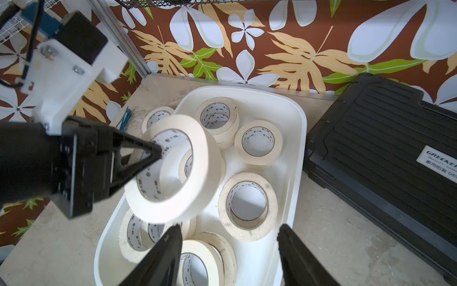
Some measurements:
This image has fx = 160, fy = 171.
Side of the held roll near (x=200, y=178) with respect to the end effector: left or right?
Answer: Left.
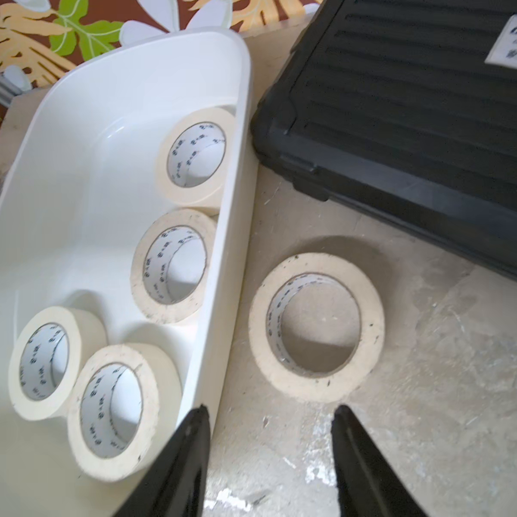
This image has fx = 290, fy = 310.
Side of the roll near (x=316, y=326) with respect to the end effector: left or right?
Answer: Right.
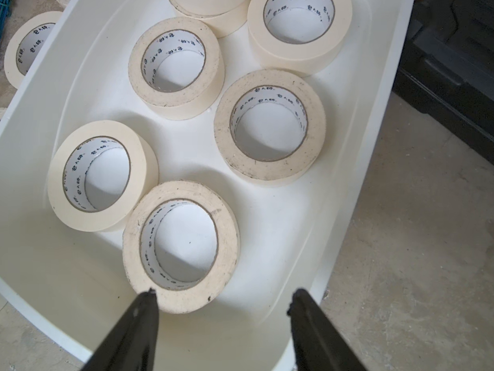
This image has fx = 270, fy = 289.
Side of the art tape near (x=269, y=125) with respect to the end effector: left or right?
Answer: Right.
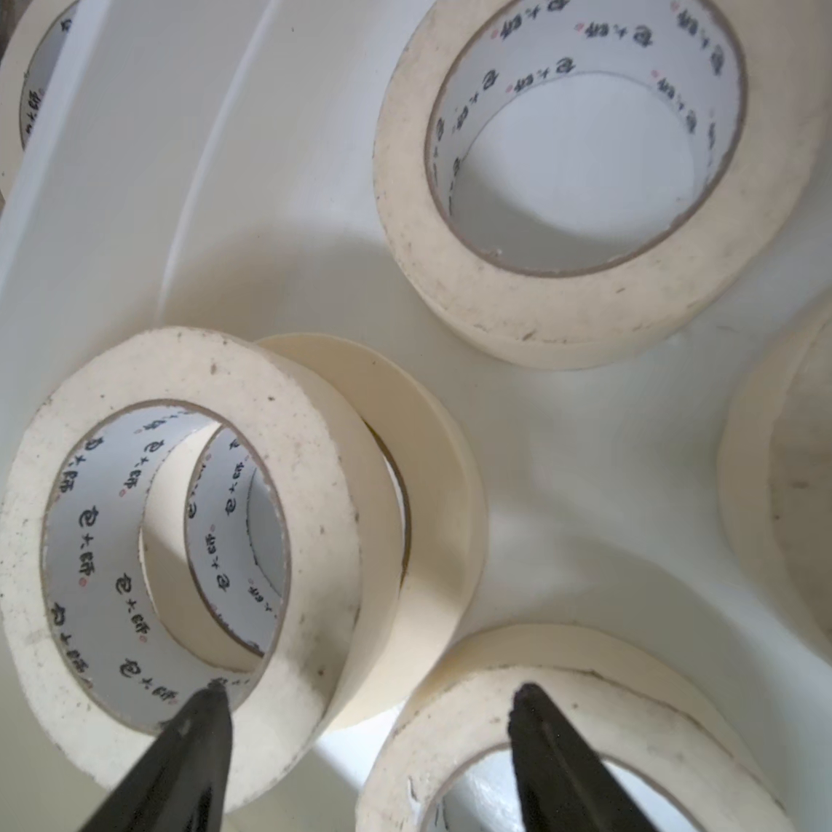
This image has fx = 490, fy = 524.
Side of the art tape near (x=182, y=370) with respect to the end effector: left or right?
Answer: Left.
